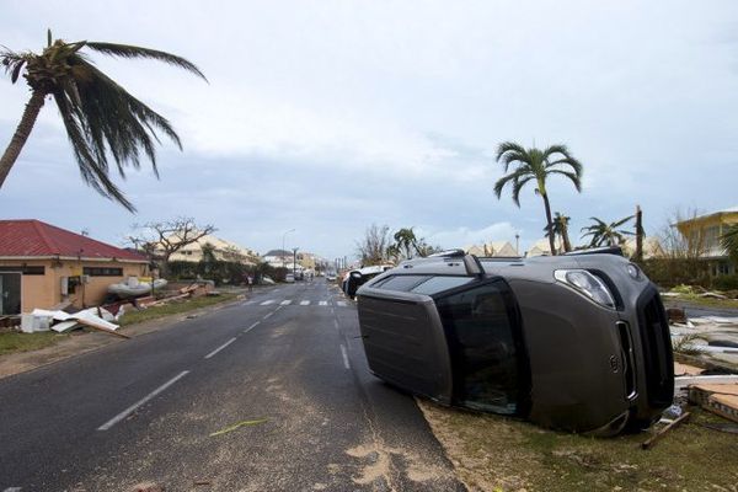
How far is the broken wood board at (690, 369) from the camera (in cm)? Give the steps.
Edges: (674, 364), (703, 370)
True size ≈ 37.8 cm
Size in the image = sqrt((703 - 674)^2 + (370 - 364)^2) = 30 px
Focal length ≈ 610 px
Distance from the camera = focal length * true size / size in the image = 610 * 37.8 / 30 = 768.6 cm
